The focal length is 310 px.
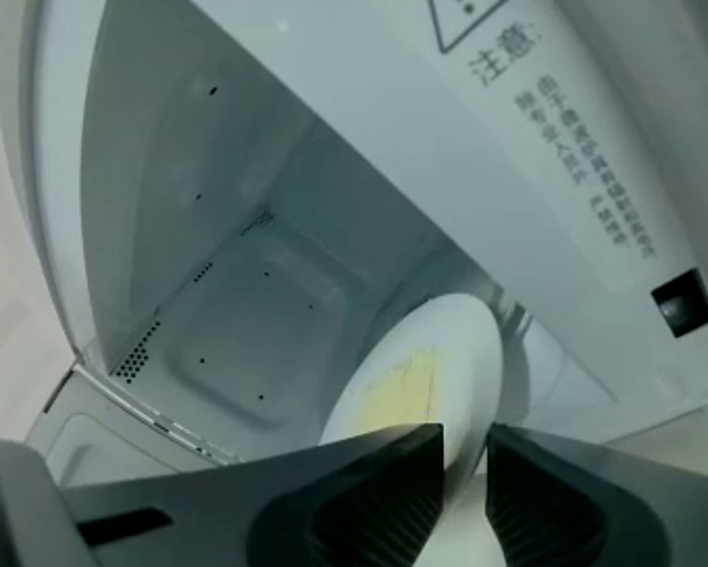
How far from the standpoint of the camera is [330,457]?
3.06 inches

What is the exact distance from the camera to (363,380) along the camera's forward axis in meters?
0.198

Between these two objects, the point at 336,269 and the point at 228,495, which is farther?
the point at 336,269

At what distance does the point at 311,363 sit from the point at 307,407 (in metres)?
0.053

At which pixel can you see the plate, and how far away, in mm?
(432, 359), 150 mm

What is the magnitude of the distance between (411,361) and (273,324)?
24.5cm

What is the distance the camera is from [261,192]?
1.174 ft

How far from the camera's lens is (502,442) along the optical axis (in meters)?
0.083

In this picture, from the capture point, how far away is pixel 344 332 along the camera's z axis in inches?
15.93

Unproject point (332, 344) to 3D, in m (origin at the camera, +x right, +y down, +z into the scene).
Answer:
(-0.028, 0.074, 0.394)

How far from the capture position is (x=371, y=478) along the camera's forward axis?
7.2 cm

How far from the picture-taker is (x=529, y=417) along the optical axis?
12.6 cm

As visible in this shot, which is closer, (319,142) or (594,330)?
(594,330)

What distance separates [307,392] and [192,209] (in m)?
0.209

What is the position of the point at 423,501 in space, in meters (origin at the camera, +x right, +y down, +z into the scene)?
(0.019, 0.073, 0.092)

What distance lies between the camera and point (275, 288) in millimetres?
400

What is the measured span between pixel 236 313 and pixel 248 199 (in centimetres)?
12.0

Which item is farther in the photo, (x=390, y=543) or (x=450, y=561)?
(x=450, y=561)
